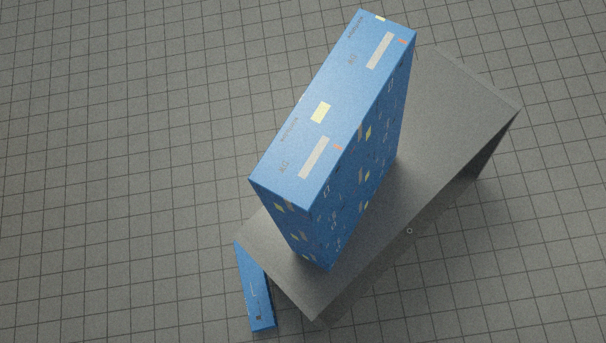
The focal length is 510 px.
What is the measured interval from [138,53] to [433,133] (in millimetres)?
748

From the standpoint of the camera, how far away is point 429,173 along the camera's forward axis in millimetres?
686

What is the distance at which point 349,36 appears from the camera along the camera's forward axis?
1.449 feet

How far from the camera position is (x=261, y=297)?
897mm

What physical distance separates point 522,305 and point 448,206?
211mm

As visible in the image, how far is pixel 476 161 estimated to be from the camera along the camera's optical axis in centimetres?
90.7

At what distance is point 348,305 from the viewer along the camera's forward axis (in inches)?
35.51

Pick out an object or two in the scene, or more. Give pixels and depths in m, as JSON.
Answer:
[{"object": "box", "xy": [256, 292], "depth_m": 0.901}]

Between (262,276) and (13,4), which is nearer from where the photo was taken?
(262,276)

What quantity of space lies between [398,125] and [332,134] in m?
0.201

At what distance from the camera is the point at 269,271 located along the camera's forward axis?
2.172 ft

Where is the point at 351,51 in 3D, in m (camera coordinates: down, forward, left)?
(-0.104, 0.436, -0.042)

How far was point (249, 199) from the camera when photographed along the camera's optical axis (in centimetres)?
100.3

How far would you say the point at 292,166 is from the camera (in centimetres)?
40.5

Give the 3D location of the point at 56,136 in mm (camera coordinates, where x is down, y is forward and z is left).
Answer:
(-75, 1103, 538)

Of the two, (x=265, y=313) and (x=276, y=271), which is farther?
(x=265, y=313)

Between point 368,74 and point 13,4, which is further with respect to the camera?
point 13,4

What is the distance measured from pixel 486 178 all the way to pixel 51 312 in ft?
2.848
